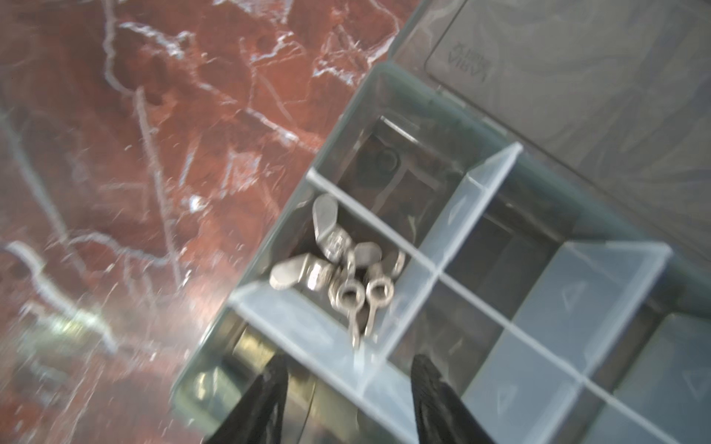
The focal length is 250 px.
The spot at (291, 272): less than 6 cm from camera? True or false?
false
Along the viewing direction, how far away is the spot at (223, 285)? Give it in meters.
0.178 m
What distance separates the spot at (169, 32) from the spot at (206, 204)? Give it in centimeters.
12.2 cm
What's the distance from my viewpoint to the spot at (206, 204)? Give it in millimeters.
180 mm
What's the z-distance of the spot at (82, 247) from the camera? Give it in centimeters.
18.6 cm
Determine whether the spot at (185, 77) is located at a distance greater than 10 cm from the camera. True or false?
true
